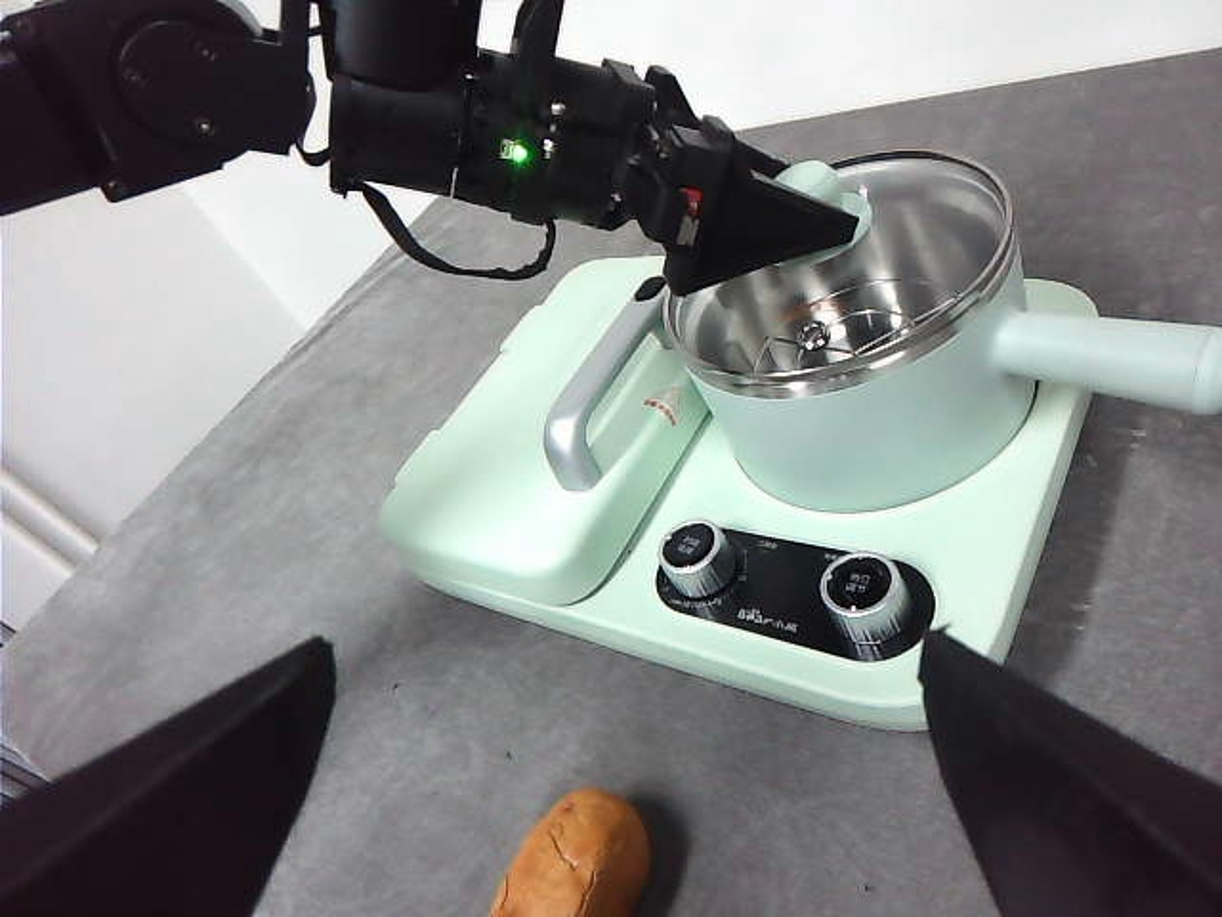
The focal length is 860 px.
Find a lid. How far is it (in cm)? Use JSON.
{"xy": [804, 325], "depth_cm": 42.5}
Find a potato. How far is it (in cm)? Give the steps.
Position in the image: (579, 864)
Edge pixels: (518, 853), (648, 853)
Size in the image = 648 - 518 = 130 px
Actual size ≈ 5.6 cm
Distance = focal length × actual size / size in the image = 860 × 5.6 / 130 = 37.0 cm
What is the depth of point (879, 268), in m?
0.41
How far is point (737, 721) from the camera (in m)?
0.42
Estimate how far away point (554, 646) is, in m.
0.50
